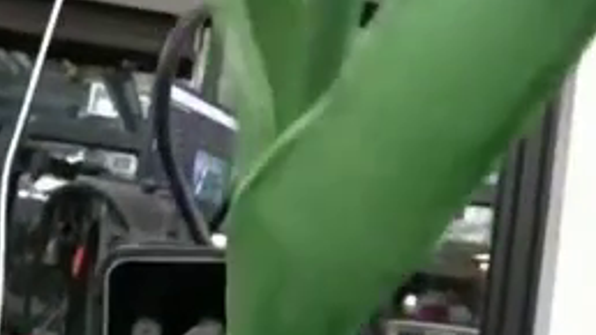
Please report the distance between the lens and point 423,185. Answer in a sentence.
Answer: The range from the camera to point 423,185 is 7.0 cm.
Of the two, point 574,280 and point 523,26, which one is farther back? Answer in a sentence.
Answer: Of point 574,280 and point 523,26, the one with the larger depth is point 574,280.
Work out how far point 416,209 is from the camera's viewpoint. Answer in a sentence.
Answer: Point 416,209 has a depth from the camera of 7.1 cm.
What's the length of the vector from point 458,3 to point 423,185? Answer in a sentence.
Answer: In the real scene, point 458,3 and point 423,185 are separated by 1.6 cm, point to point.
